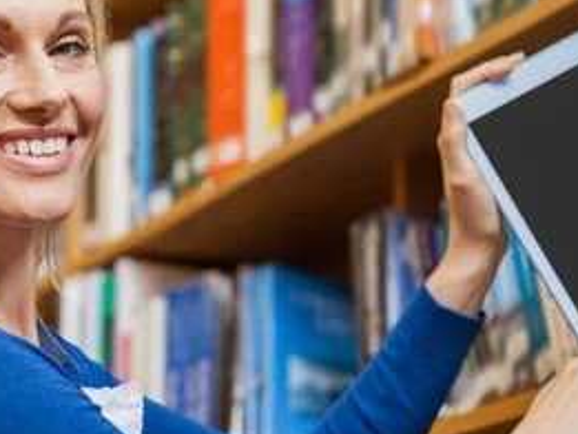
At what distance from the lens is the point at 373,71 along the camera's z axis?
2.03 metres

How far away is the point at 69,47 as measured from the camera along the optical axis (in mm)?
1493

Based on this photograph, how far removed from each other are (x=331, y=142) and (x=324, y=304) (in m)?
0.27

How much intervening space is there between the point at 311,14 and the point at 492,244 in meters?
0.67

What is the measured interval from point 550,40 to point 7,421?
2.64 feet

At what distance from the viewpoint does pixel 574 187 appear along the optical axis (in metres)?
1.52

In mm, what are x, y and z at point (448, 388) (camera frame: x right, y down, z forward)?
(151, 162, 1639)

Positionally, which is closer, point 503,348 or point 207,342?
point 503,348

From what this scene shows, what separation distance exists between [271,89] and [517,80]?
2.51 feet

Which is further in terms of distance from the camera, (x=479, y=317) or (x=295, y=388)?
(x=295, y=388)

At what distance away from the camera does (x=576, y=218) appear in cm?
151

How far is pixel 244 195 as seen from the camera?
227 centimetres

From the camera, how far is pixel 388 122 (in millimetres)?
2011

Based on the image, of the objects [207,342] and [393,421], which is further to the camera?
[207,342]

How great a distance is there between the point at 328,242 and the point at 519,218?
103 centimetres

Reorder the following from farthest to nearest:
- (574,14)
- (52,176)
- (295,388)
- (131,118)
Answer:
1. (131,118)
2. (295,388)
3. (574,14)
4. (52,176)

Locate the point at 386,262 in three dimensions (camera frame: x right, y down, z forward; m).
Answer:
(0.11, 0.05, 2.02)

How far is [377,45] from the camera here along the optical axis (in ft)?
6.65

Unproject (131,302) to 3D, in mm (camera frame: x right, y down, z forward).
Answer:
(-227, 123, 2518)

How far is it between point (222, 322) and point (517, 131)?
0.87 meters

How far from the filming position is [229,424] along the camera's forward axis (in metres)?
2.28

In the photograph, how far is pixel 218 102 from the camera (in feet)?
7.73

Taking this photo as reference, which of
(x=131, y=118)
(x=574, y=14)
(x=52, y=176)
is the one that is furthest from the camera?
(x=131, y=118)
